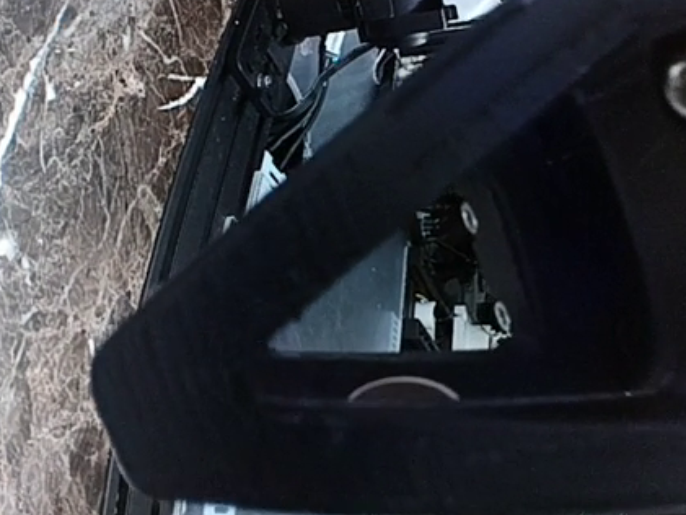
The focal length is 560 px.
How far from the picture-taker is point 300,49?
18.68 inches

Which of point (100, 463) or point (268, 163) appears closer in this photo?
point (100, 463)

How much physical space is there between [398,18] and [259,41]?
4.14 inches

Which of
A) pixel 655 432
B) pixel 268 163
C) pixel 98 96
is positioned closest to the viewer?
pixel 655 432

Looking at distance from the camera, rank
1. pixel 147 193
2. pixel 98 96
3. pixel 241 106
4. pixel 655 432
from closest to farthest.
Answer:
pixel 655 432, pixel 98 96, pixel 147 193, pixel 241 106

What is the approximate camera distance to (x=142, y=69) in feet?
0.952

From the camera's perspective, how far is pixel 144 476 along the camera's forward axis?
4.4cm

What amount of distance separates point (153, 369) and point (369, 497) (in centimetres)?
2.1

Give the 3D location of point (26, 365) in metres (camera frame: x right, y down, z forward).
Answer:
(-0.137, 0.047, 0.213)

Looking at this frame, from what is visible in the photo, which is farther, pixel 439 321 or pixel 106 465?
pixel 439 321

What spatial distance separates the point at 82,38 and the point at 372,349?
0.490 meters

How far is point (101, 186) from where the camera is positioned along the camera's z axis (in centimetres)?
26.3

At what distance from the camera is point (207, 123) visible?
0.353 metres

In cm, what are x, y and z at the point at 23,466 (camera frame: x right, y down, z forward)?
(-13.9, 9.0, 20.4)

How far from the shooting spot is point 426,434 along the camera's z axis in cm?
4.4

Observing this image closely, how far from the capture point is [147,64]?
295 millimetres

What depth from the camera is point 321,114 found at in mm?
513

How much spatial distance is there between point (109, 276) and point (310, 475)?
0.253 metres

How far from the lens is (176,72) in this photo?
0.320 meters

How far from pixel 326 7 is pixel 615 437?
0.420 m

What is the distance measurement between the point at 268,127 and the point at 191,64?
0.107m

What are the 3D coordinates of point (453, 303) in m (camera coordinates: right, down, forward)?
(0.198, 0.084, 0.986)

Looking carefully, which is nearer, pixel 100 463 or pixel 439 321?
pixel 100 463
